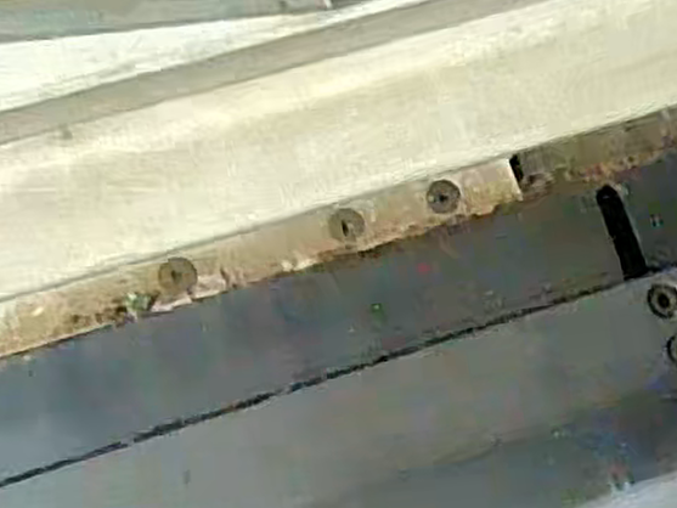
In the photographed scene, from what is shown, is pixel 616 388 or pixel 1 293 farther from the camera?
pixel 616 388

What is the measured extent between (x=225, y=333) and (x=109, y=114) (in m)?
0.118

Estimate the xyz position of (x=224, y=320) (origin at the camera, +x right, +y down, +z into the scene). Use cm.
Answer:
(-3.1, 1.8, 25.4)

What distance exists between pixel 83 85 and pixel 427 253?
0.138 metres

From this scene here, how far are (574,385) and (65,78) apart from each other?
0.552ft

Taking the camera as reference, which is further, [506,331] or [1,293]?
[506,331]

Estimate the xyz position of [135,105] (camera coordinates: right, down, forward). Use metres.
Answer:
(-0.031, -0.023, 0.143)

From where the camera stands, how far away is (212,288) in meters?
0.256

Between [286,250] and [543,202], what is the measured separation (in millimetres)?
78

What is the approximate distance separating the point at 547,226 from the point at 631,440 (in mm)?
66

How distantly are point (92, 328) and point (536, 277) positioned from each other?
0.126 m

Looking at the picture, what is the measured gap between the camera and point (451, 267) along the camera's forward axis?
0.851 ft

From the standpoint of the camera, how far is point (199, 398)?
0.813 feet

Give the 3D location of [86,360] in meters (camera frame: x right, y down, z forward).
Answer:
(-0.069, 0.029, 0.253)

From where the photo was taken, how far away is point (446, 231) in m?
0.262

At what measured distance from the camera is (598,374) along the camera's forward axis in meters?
0.252

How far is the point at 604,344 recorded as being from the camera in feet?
0.834

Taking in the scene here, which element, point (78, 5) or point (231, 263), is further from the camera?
point (231, 263)

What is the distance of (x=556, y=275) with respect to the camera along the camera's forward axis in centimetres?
26.0

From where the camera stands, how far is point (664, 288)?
256 millimetres

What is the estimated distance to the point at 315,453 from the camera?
244mm
